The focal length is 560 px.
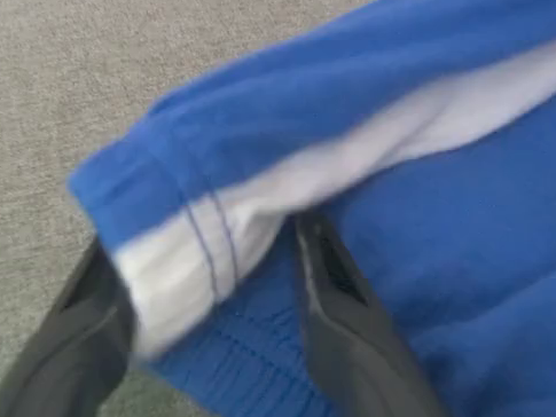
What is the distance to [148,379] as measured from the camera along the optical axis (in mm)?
111

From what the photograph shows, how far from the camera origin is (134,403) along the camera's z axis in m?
0.108

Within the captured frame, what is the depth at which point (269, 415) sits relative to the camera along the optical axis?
103 mm

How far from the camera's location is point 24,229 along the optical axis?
0.428 ft

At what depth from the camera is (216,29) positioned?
0.590 feet

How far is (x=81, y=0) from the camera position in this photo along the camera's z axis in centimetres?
19.6

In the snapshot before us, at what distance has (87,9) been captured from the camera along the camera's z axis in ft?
0.627

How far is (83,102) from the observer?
157 millimetres

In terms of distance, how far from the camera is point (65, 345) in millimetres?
76
